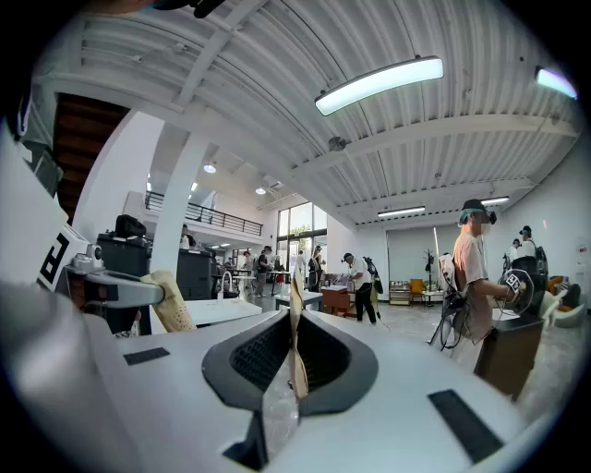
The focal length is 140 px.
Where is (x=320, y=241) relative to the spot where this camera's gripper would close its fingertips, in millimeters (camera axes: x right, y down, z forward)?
(1021, -47, 5621)

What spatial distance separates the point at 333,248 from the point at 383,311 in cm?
288.2

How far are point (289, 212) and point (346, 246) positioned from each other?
10.005 feet

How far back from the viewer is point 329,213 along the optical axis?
3518 millimetres

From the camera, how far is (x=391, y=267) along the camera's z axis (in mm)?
4000

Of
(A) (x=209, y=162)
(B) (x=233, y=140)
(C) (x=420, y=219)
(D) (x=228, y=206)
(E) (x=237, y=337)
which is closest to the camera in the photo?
(E) (x=237, y=337)

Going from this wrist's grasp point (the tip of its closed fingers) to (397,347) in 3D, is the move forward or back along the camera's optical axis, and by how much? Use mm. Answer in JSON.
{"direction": "back", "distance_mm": 58}

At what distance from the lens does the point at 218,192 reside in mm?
5843

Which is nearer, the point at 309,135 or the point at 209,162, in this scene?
the point at 309,135

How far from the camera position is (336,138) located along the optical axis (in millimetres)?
1254

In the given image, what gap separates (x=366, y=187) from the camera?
246.2 centimetres

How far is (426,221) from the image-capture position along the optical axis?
3358 mm

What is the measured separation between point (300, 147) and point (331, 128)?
1.946ft

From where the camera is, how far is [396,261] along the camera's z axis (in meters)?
3.928

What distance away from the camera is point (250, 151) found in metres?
1.656

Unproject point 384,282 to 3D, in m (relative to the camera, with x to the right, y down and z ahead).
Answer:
(2.848, 1.316, 3.986)

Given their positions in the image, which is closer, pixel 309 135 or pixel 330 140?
pixel 330 140

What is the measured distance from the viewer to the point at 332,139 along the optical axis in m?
1.283

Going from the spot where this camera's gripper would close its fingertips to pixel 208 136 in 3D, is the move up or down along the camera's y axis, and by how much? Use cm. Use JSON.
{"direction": "up", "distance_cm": 115.7}

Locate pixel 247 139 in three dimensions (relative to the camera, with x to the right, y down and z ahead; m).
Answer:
(-0.635, -1.331, 1.539)

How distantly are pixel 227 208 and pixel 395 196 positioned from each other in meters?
6.584

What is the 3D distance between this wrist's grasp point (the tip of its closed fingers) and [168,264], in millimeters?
1247

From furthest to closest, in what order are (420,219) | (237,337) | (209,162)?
(209,162) > (420,219) > (237,337)

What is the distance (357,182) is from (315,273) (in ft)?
7.830

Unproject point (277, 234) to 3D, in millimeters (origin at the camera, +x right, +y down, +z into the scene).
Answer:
(-884, -338, 6450)

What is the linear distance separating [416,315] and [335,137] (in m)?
3.838

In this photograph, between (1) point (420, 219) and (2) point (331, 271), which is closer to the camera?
(1) point (420, 219)
